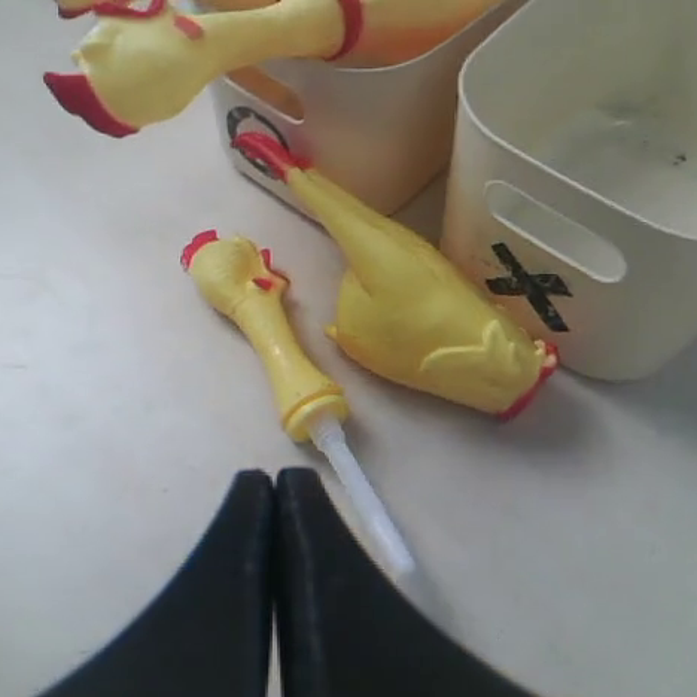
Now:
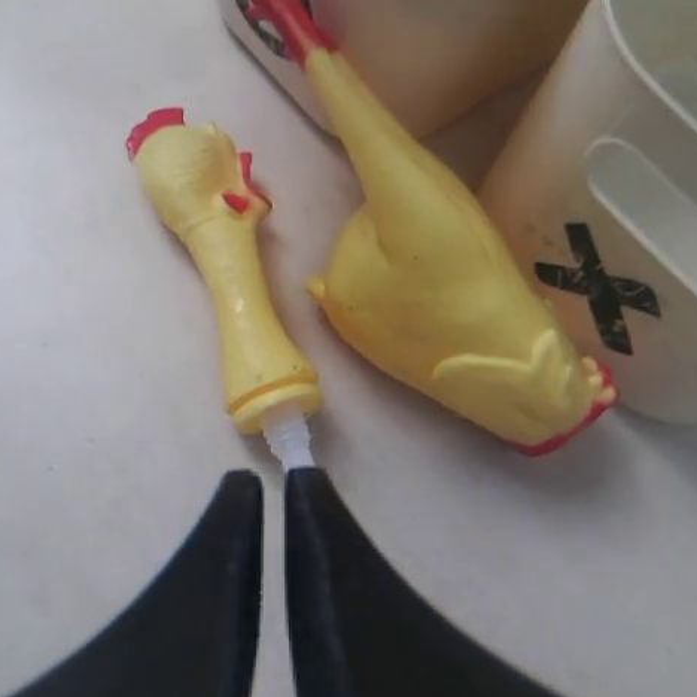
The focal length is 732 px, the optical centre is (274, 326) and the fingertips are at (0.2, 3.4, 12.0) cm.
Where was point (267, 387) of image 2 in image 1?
[305, 400]
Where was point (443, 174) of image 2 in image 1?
[395, 229]
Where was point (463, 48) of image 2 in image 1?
[394, 145]
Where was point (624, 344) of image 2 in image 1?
[561, 324]
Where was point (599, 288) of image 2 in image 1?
[529, 286]
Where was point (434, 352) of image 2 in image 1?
[417, 353]
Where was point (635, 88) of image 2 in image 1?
[491, 145]
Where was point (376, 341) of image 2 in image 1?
[377, 356]
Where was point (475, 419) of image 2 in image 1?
[461, 400]
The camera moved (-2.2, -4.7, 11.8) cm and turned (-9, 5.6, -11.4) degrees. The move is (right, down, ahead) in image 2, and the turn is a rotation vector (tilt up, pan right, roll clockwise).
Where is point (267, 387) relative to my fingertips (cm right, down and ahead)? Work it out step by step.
In image 1: (305, 400)
Lens distortion: small
Corrected for the turn = (305, 400) rotated by (9, -5.6, 11.4) degrees = (230, 283)
Disparity in y = 283 − 387 = -104 px
Pixels from centre = 283 − 326 = -43 px
Depth = (focal length × move down − pixels from centre × move ahead) / disparity = (732 × (-4.7) − (-43) × 11.8) / (-104) = (-3440.4 − (-507.4)) / (-104) = -2933 / (-104) = 28.2 cm
Right of the camera = (x − centre x) × depth / focal length = (267 − 274) × 28.2 / 732 = -0.3 cm
Down from the camera = (y − centre y) × depth / focal length = (387 − 326) × 28.2 / 732 = 2.4 cm
From the fingertips = (right, down, depth) − fingertips = (-0.3, 2.4, 28.2) − (0.2, 3.4, 12.0) = (-0.5, -1.0, 16.2) cm
Between the fingers? no
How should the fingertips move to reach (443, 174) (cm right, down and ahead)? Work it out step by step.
In image 1: (395, 229)
Lens distortion: small
Corrected for the turn = (395, 229) rotated by (9, -5.6, 11.4) degrees = (354, 131)
Disparity in x = 354 − 443 = -89 px
Pixels from centre = 354 − 274 = 80 px
Depth = (focal length × move right − pixels from centre × move ahead) / disparity = (732 × (-2.2) − 80 × 11.8) / (-89) = (-1610.4 − 944) / (-89) = -2554.4 / (-89) = 28.7 cm
Right of the camera = (x − centre x) × depth / focal length = (443 − 274) × 28.7 / 732 = 6.6 cm
Down from the camera = (y − centre y) × depth / focal length = (174 − 326) × 28.7 / 732 = -6.0 cm
From the fingertips = (right, down, depth) − fingertips = (6.6, -6.0, 28.7) − (0.2, 3.4, 12.0) = (6.4, -9.4, 16.7) cm
Between the fingers? no
